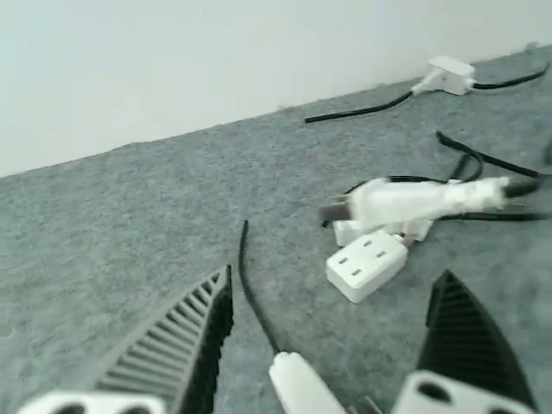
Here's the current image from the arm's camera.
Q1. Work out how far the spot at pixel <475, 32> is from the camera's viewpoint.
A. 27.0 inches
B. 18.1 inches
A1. B

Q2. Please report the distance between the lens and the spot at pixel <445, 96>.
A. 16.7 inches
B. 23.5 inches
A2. A

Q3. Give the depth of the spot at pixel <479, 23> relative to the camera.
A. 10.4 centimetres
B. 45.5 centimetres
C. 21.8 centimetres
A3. B

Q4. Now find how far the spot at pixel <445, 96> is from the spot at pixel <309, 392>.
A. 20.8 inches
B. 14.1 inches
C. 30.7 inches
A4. B

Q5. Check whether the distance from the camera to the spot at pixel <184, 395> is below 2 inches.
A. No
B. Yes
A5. A

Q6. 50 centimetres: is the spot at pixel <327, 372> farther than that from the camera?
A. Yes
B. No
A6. B

